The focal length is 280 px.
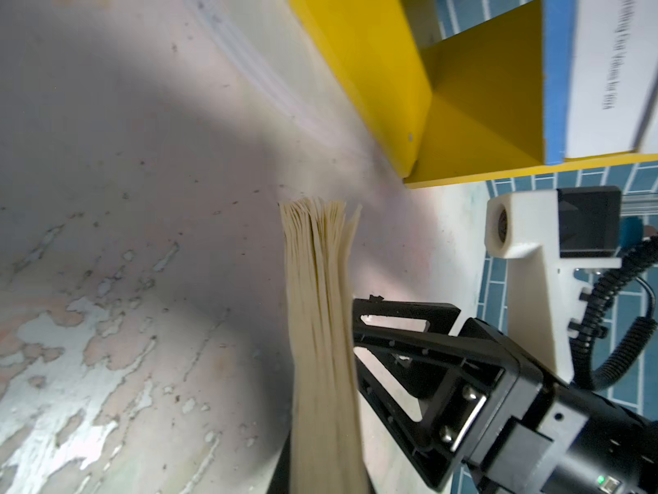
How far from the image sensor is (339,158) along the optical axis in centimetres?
24.3

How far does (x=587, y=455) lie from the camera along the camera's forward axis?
0.379 feet

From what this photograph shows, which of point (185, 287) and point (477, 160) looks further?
point (477, 160)

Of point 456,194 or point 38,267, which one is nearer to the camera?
point 38,267

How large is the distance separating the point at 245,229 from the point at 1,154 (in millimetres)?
101

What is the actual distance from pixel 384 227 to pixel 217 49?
216 millimetres

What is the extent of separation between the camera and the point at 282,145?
193 millimetres

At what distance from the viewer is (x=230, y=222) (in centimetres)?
16.3

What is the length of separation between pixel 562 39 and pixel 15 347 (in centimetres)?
29.6

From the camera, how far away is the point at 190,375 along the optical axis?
0.472 ft

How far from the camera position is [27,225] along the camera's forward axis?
0.322 feet

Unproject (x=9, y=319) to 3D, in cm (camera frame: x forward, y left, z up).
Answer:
(9.3, 11.6, -2.4)

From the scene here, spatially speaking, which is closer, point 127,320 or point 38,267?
point 38,267

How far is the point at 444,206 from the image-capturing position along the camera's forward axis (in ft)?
1.563

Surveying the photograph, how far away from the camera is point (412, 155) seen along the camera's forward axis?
33.8cm

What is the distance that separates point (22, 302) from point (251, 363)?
113 millimetres

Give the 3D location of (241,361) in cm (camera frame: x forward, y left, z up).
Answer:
(16.9, 5.6, -6.8)
